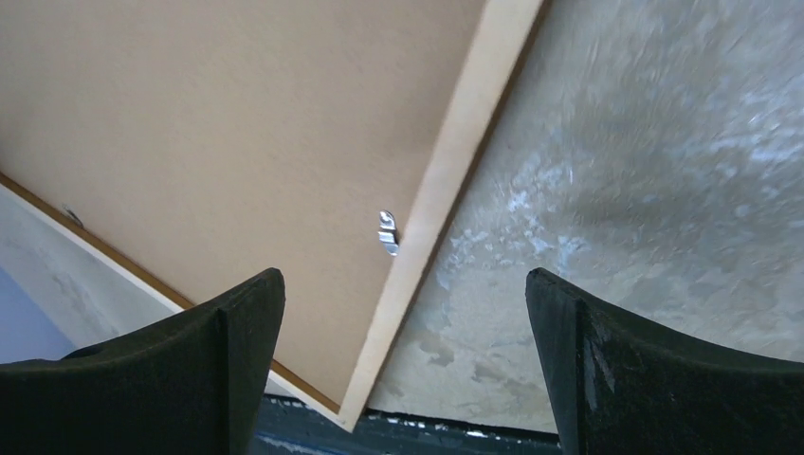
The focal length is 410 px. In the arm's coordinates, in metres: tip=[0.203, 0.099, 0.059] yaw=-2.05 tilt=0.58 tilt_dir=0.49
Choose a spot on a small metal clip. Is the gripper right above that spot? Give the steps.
Small metal clip: at (389, 239)
Where the gripper would land: (456, 217)
Error right in the picture ≈ -0.034 m
Error up in the picture ≈ -0.021 m
Picture right, in the arm's axes = (cos(yaw), sin(yaw)) = (cos(-2.05), sin(-2.05)) = (-0.461, -0.887)
Picture up, in the arm's axes = (-sin(yaw), cos(yaw)) = (0.887, -0.461)
Move = error right × picture right + error up × picture up = -0.034 × (-0.461, -0.887) + (-0.021) × (0.887, -0.461) = (-0.003, 0.040) m
Goal = tip + move = (0.203, 0.099) + (-0.003, 0.040) = (0.200, 0.139) m
Length of the move = √((-0.003)² + 0.040²) = 0.040 m
Lined up (within 0.02 m)? 0.040 ≥ 0.02, so no
